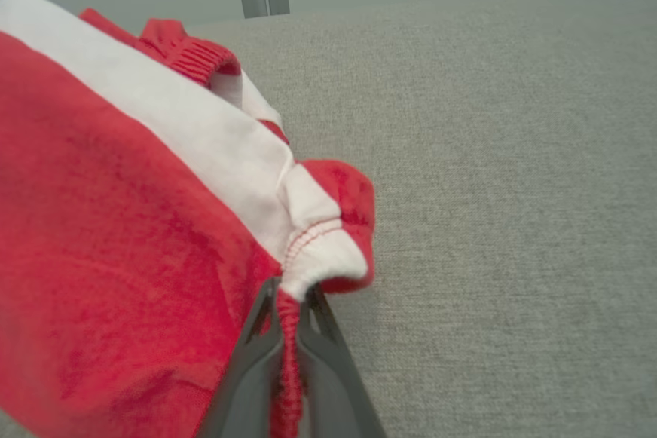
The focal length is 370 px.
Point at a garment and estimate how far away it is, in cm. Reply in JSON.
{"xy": [93, 197], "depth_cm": 10.5}
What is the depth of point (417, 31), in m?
0.262
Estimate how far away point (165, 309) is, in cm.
10.1
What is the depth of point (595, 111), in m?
0.187
